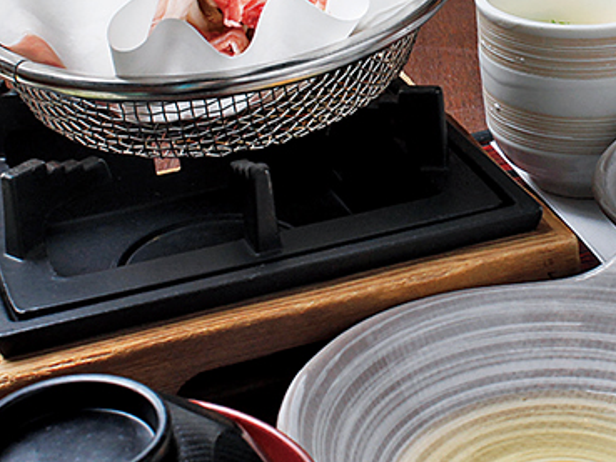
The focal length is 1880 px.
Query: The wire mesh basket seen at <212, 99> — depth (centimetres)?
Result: 58.8 centimetres
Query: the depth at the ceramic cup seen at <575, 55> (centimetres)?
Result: 69.0 centimetres
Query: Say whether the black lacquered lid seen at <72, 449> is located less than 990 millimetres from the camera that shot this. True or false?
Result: true
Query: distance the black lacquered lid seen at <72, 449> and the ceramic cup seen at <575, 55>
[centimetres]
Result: 28.2 centimetres
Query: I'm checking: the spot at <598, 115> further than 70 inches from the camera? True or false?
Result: false
